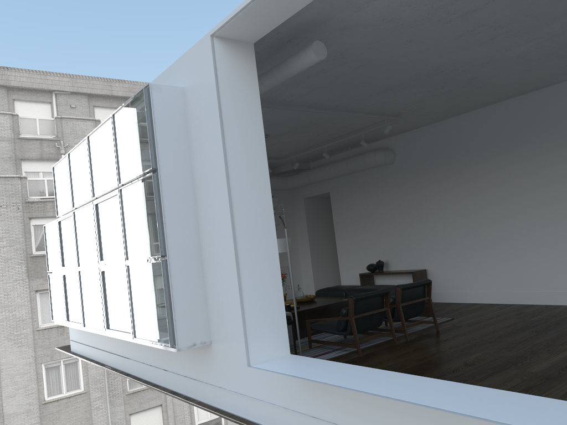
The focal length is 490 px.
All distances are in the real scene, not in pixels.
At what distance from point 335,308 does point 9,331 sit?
10141 millimetres

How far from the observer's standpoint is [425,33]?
4.73m

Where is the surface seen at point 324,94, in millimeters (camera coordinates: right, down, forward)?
(524, -1515, 6323)

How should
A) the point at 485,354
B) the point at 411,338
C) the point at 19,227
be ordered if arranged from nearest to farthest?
1. the point at 485,354
2. the point at 411,338
3. the point at 19,227

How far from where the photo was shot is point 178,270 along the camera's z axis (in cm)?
430

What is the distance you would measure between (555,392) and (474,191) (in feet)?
16.3

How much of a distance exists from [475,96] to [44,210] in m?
12.0

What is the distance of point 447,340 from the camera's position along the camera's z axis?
19.4 ft

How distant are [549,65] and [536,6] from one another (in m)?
2.12

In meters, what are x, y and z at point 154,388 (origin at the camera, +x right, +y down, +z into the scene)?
(-1.40, 1.91, 5.33)

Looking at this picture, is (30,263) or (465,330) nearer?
(465,330)

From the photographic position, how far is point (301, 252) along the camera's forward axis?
12031 mm

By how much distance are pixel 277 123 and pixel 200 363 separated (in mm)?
4062

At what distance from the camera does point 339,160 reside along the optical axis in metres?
10.3

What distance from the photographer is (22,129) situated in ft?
46.1

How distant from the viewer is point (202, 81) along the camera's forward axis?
4.28 meters

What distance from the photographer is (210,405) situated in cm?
445

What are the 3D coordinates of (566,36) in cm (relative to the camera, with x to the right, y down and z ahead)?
(303, -189, 526)

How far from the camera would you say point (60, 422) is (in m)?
13.7

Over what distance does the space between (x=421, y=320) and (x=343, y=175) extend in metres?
4.69

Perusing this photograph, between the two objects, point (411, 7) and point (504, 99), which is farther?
point (504, 99)

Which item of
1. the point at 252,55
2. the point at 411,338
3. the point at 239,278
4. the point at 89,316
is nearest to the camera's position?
the point at 239,278

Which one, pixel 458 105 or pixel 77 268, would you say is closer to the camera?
pixel 77 268
